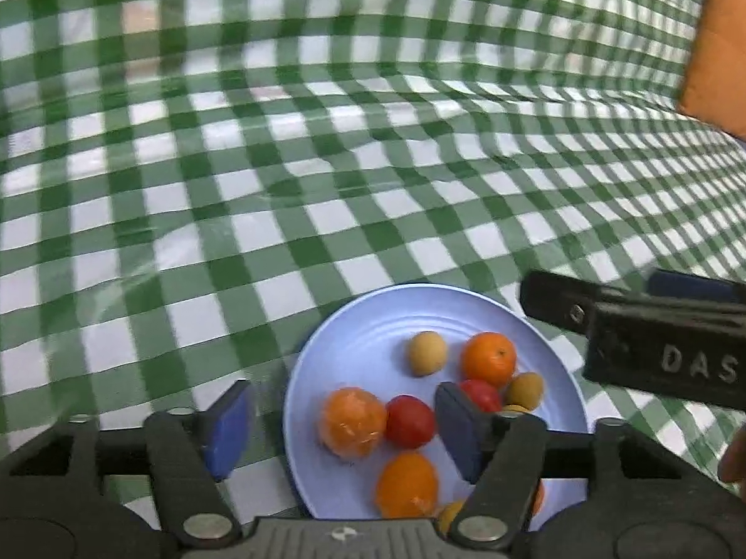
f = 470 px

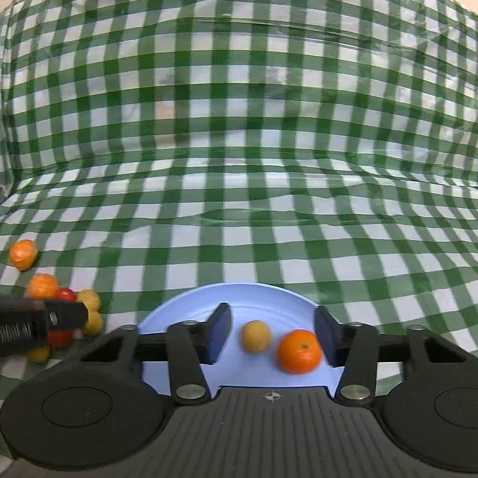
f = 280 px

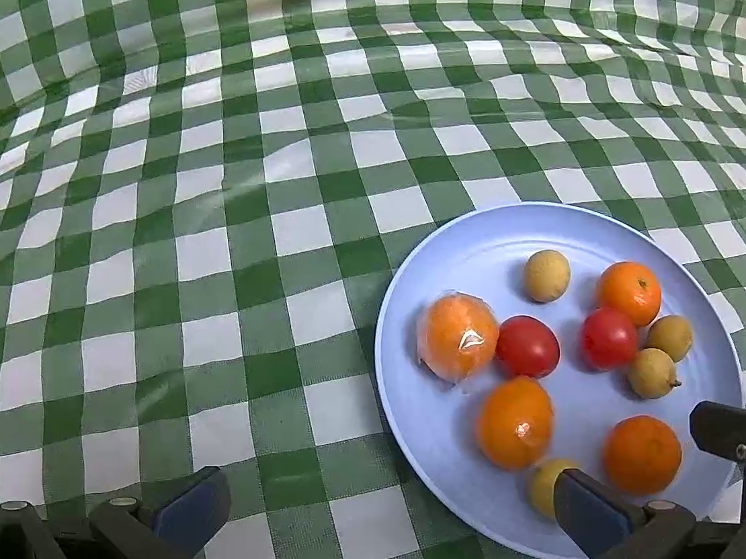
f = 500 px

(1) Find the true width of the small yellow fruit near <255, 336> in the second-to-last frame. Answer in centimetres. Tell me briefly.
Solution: About 2.5 centimeters, judging by the image.
